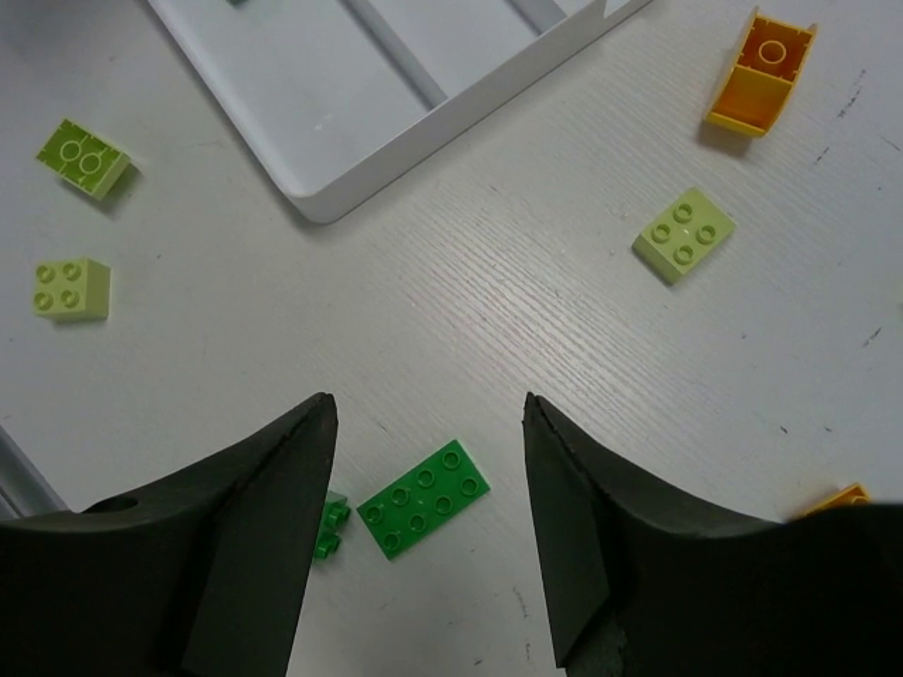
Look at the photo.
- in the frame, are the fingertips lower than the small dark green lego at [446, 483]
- No.
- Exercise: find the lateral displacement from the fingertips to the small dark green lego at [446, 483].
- Maybe 0.003 m to the right.
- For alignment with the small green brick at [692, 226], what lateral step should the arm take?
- Best guess: 0.130 m to the right.
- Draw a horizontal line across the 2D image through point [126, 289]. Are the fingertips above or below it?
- In the 2D image, the fingertips are below point [126, 289].
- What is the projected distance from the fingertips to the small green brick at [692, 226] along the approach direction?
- It's 0.148 m.
